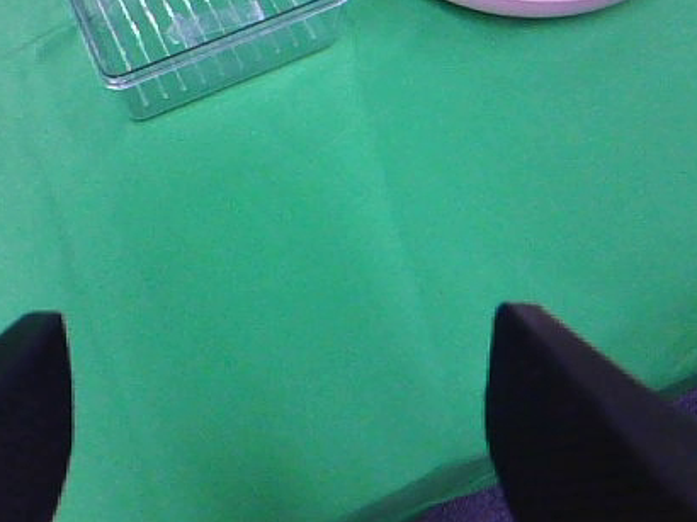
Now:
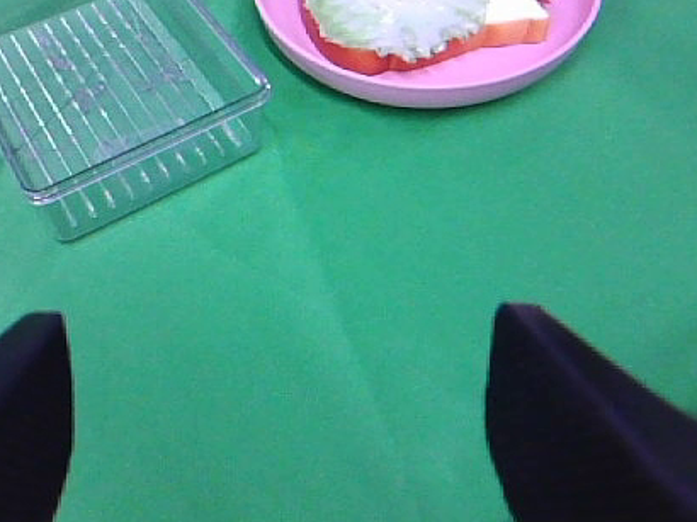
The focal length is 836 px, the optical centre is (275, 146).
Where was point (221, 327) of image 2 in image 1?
[282, 221]
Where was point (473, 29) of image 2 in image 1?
out of view
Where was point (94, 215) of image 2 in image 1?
[166, 97]
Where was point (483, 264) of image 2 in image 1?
[546, 186]
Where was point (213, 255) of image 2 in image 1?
[278, 149]
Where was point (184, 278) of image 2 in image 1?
[249, 168]
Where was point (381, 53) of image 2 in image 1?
out of view
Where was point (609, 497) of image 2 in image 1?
on the gripper
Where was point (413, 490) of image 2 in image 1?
[450, 397]
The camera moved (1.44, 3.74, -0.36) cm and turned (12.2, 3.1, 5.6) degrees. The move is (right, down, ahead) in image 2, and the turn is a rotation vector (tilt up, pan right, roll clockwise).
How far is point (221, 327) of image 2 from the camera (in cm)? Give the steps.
In image 1: (282, 221)
Lens distortion: small
With the camera's turn undone = (282, 221) rotated by (-12.2, -3.1, -5.6) degrees = (253, 408)
Parallax in y = 408 - 327 = 81 px
Pixels from centre = 408 - 146 = 262 px
Depth = (focal length * move down - pixels from centre * move ahead) / parallax = (836 * 3.74 - 262 * (-0.36)) / 81 = (3126.64 - (-94.32)) / 81 = 3220.96 / 81 = 39.8 cm
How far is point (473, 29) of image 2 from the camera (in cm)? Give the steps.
In image 1: out of view, so can't triangulate
Estimated depth ~ 48.8 cm
